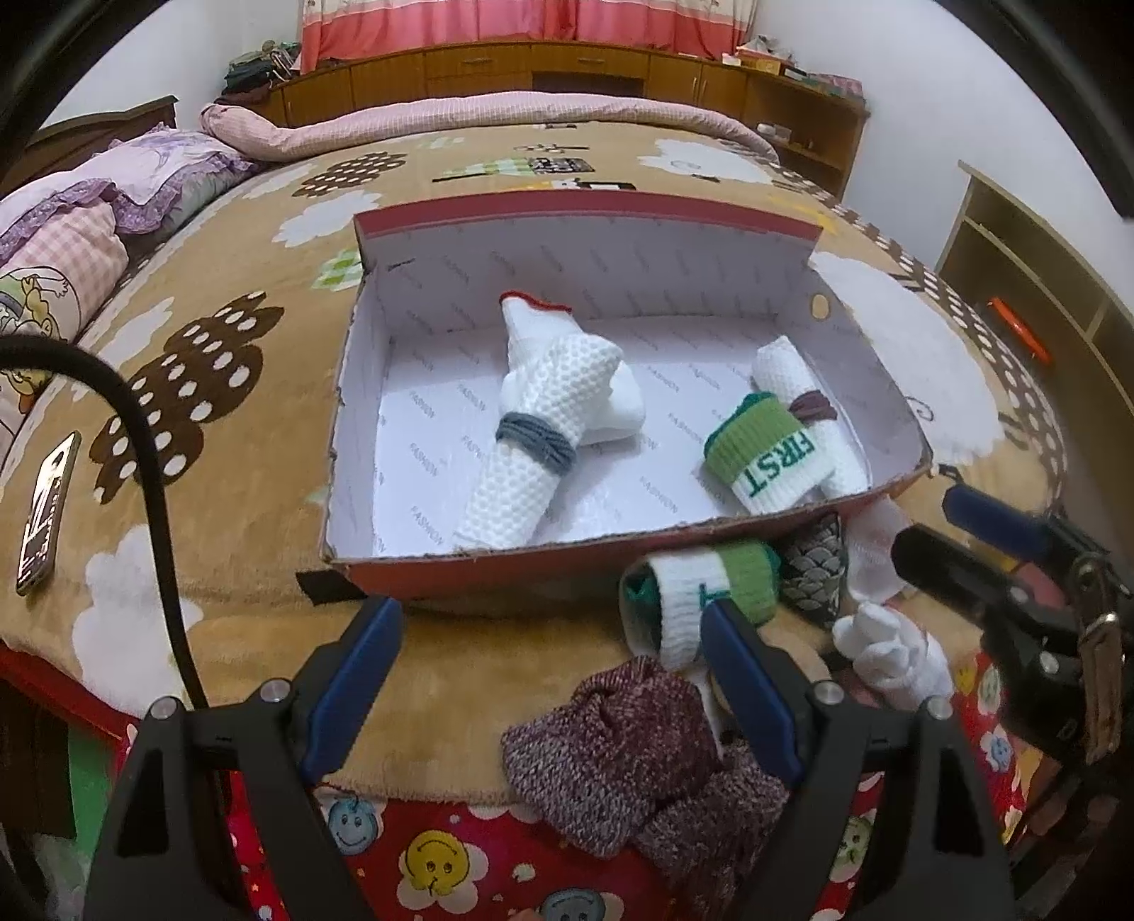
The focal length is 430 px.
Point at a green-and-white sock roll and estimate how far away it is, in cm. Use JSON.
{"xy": [696, 589], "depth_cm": 13.9}
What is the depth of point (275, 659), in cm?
15.3
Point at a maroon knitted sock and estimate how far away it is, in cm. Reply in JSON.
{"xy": [615, 751], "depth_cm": 11.5}
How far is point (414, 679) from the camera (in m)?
0.156
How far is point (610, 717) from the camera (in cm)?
12.1
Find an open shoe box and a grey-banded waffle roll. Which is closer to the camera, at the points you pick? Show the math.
Open shoe box: at (709, 256), depth ~ 22.3 cm
Grey-banded waffle roll: at (531, 441), depth ~ 16.2 cm
Depths: 16.2 < 22.3
Closer to the camera: grey-banded waffle roll
